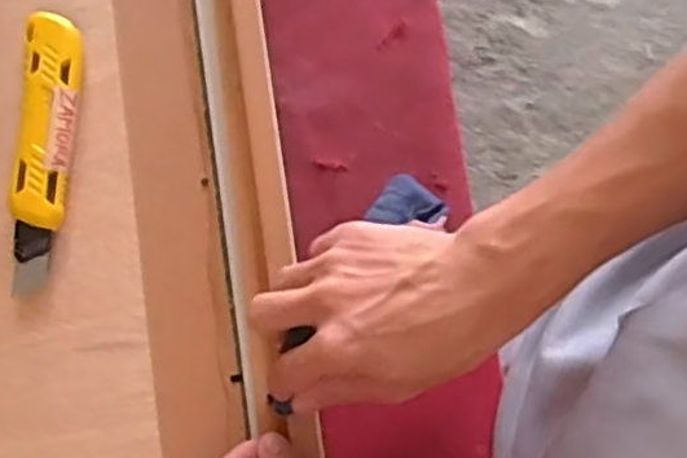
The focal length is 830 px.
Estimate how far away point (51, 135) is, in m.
0.473
